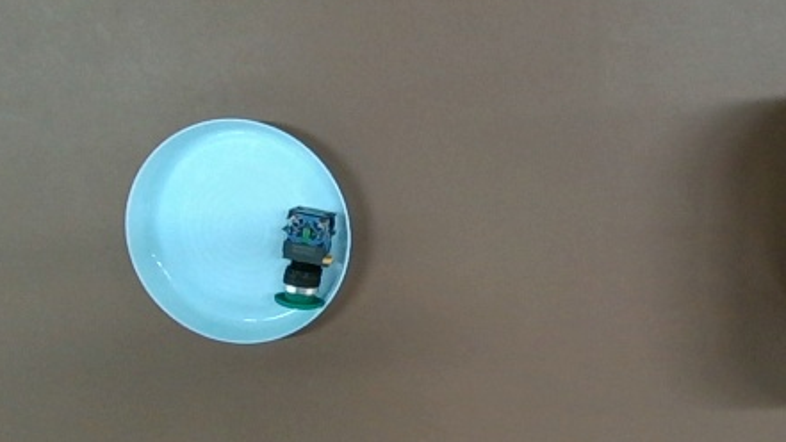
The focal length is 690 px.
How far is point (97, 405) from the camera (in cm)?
61.2
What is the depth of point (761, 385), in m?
0.577
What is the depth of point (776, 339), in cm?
57.0
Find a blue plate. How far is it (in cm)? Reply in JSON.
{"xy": [214, 191], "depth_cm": 57.2}
